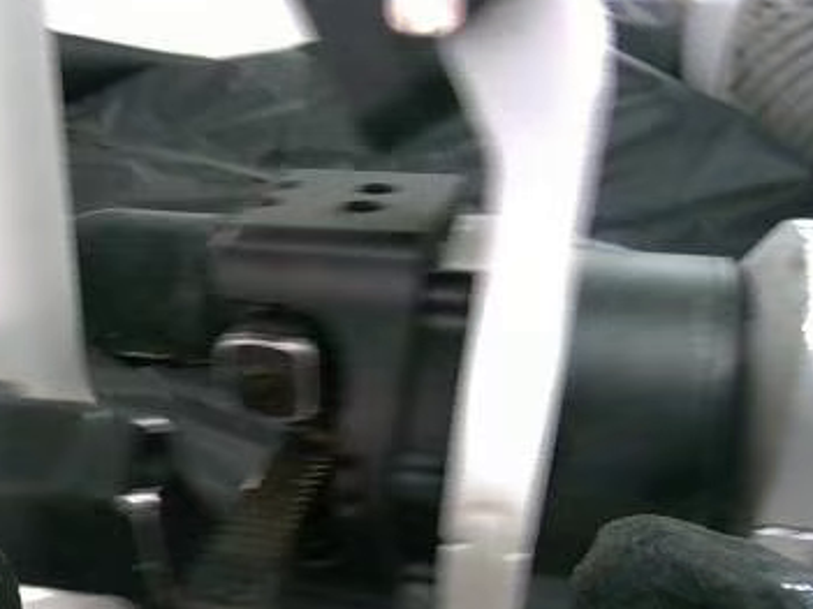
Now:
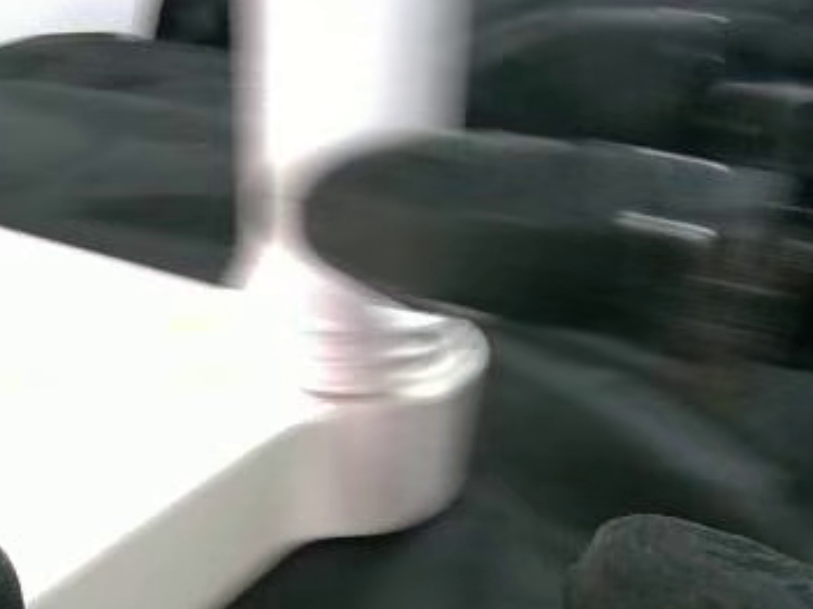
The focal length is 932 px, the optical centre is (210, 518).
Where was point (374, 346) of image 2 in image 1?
hidden
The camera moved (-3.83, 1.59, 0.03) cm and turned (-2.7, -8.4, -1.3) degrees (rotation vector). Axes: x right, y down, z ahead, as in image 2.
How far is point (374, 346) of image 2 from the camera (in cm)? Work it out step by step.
Same point in image 1: hidden, so can't triangulate
Estimated depth ≈ 18.6 cm
